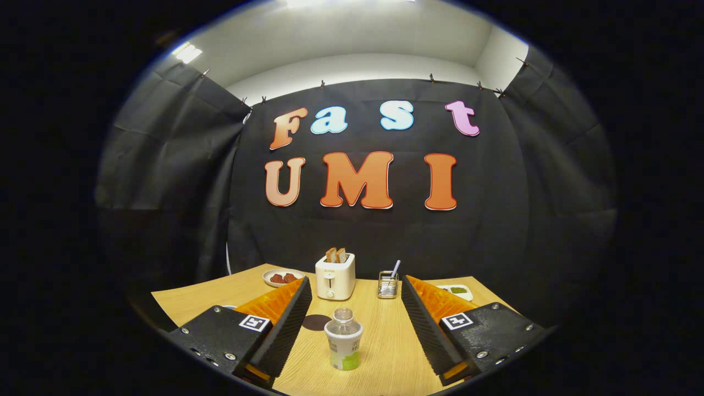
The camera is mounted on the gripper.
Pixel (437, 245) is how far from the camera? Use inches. approximately 29.3 inches
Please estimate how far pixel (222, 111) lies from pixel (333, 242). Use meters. approximately 1.338 meters
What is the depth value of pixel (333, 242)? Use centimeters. approximately 85.3 centimeters
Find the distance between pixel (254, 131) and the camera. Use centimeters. approximately 108.6 centimeters
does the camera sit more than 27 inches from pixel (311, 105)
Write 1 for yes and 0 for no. 1
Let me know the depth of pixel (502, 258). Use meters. approximately 0.652 meters
